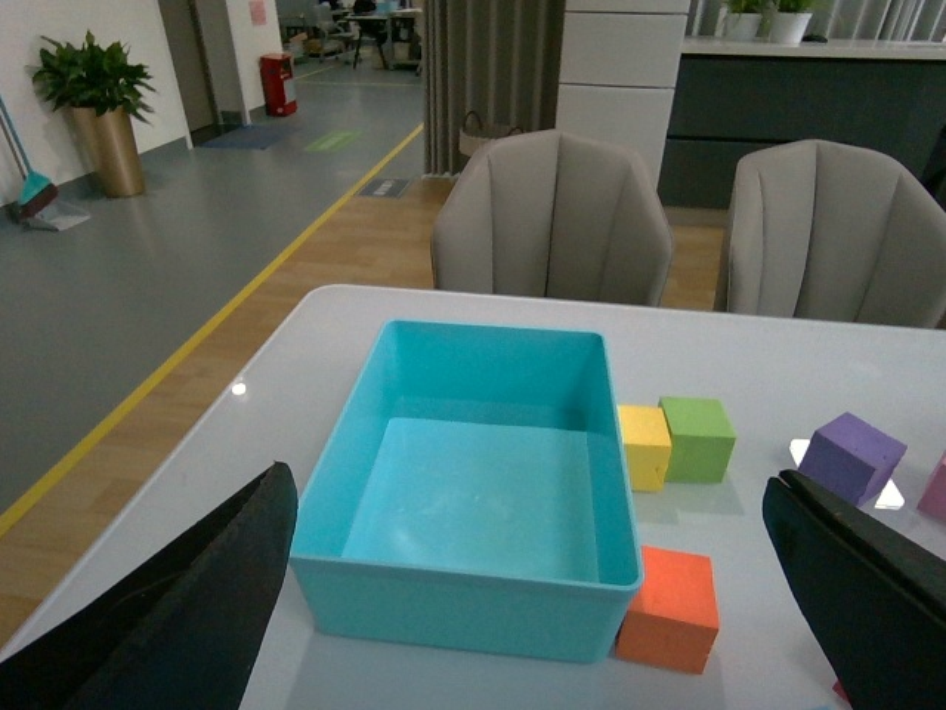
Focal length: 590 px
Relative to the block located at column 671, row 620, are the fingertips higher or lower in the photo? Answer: higher
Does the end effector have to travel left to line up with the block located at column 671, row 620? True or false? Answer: false
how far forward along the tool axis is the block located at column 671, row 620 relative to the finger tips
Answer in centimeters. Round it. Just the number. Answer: 18
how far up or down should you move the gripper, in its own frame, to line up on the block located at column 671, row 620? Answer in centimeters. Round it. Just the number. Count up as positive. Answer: -28
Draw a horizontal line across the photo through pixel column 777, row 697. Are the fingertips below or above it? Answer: above
